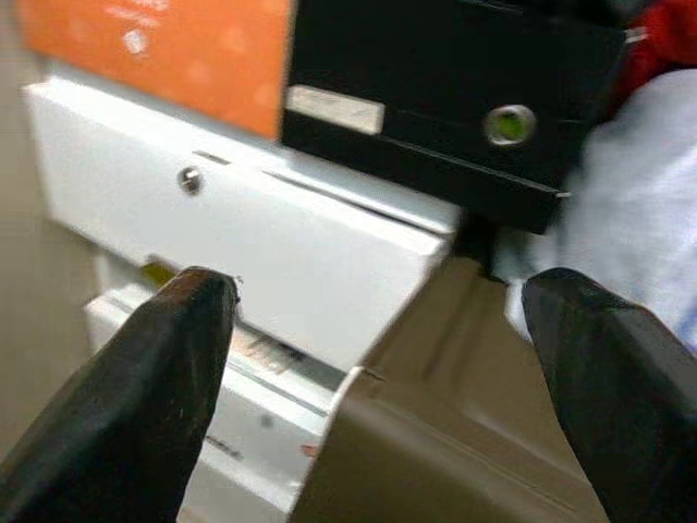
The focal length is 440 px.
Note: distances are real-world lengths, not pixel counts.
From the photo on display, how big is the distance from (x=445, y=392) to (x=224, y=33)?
0.28m

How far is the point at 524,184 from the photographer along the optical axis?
26.3 centimetres

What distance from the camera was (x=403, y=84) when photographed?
0.27 meters

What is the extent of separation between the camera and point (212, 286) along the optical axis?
0.08 m

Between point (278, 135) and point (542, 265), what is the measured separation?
21.1 cm

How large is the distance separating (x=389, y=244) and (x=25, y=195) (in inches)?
15.86

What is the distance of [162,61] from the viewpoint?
0.34m

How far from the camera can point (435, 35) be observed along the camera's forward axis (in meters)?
0.25

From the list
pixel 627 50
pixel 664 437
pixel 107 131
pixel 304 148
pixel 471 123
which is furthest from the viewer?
pixel 107 131

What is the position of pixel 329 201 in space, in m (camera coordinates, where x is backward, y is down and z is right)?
(-0.330, -0.043, -0.014)

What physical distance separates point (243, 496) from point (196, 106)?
51.5cm

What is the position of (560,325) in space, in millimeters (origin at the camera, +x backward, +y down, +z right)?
(-86, 13, 41)

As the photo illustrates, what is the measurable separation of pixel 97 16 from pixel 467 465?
412 mm

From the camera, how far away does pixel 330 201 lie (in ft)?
1.08

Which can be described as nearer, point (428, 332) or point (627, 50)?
point (627, 50)

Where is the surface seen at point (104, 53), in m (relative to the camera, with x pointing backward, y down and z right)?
(-0.367, -0.171, -0.203)

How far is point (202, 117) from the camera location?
0.36m

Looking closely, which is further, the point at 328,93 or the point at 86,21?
the point at 86,21

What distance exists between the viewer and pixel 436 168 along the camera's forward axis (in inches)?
11.08

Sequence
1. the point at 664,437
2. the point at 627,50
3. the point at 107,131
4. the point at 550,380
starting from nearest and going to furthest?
the point at 664,437 → the point at 550,380 → the point at 627,50 → the point at 107,131

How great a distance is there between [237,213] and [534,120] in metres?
0.23

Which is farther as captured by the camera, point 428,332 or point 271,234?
point 271,234

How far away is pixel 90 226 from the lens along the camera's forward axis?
464 mm
